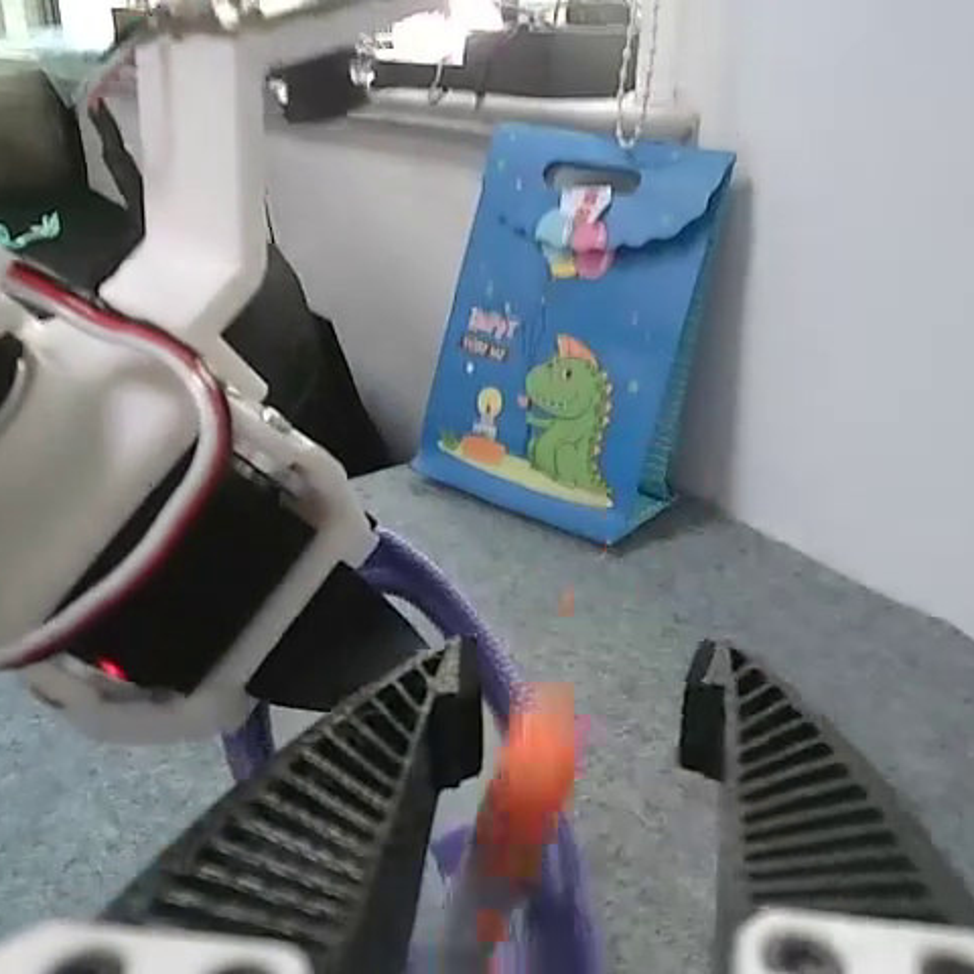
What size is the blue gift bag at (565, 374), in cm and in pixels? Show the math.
True size ≈ 24.1 cm
Endpoints: (533, 517), (618, 143)
Apparent size = sqrt((618 - 533)^2 + (517 - 143)^2) = 384 px
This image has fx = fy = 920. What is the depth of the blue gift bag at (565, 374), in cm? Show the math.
Depth = focal length * true size / apparent size = 920 * 24.1 / 384 = 57.7 cm
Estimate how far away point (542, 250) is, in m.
0.601
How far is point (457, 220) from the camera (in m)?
0.739
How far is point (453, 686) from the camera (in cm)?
12.2
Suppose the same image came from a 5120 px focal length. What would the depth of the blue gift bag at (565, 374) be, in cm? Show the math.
Depth = focal length * true size / apparent size = 5120 * 24.1 / 384 = 321.3 cm
